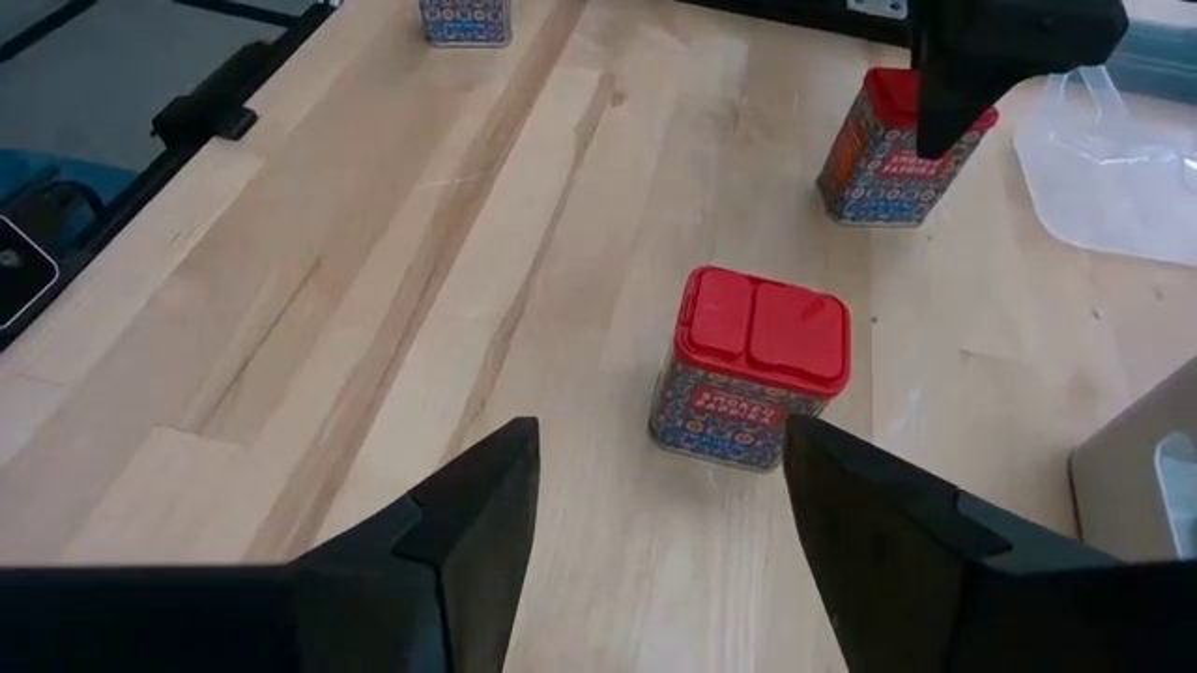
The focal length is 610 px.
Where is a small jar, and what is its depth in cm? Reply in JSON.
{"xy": [758, 365], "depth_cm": 22.1}
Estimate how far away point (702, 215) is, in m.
0.375
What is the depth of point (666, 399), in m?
0.257
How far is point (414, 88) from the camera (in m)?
0.426
